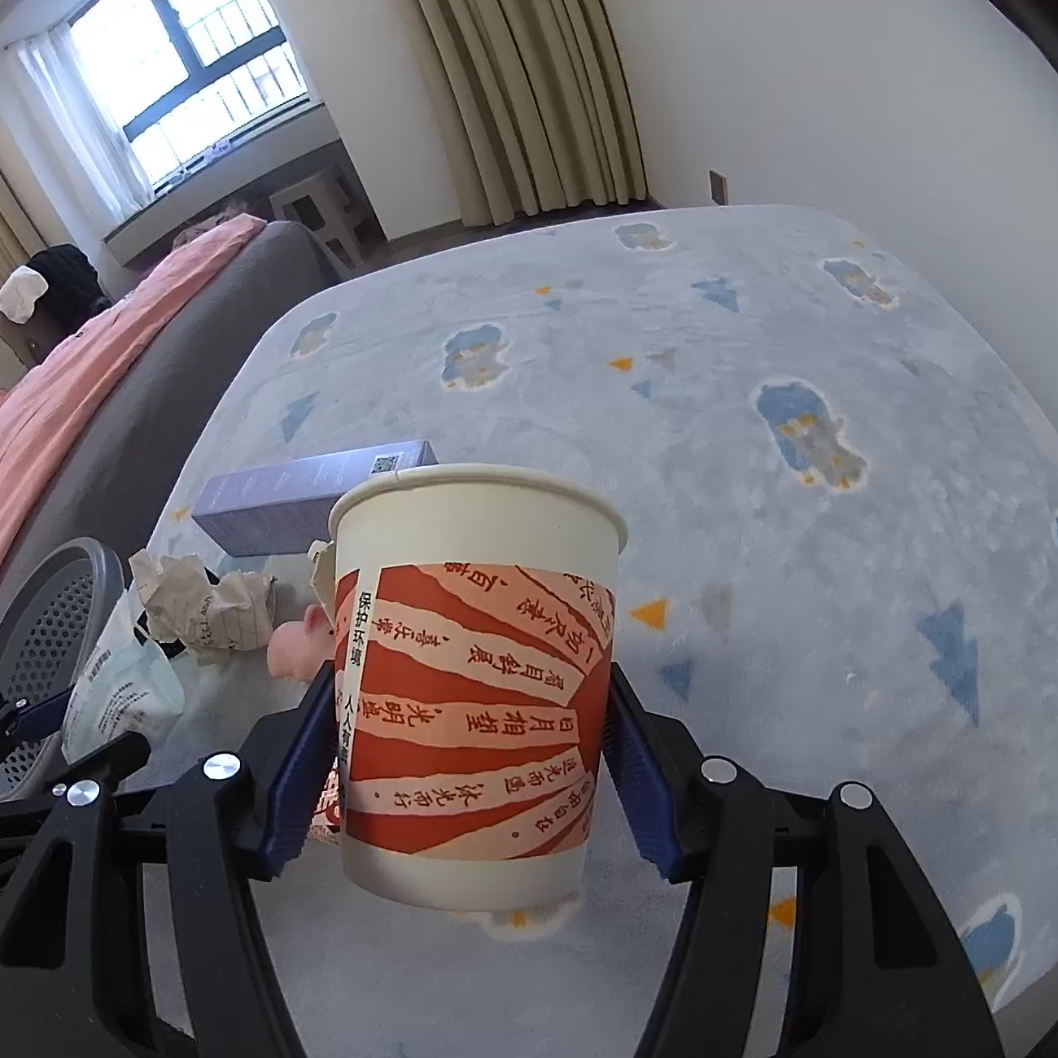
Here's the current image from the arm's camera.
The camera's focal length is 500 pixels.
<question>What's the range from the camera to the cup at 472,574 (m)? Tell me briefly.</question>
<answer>From where the picture was taken, the cup at 472,574 is about 0.087 m away.</answer>
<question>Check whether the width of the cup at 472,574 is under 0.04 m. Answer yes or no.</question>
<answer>No</answer>
